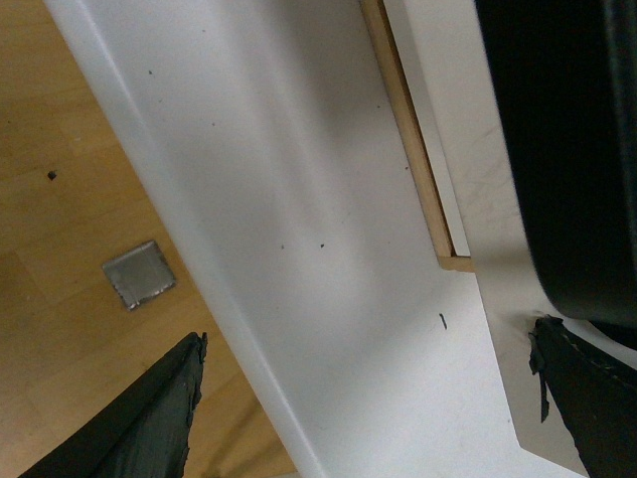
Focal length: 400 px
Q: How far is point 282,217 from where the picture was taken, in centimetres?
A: The camera is 20.5 cm from point 282,217.
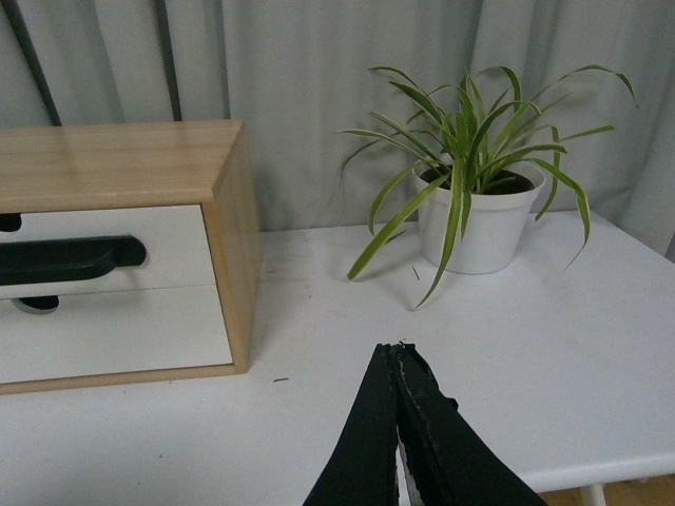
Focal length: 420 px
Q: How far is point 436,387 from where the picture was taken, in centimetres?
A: The camera is 8.2 cm from point 436,387.
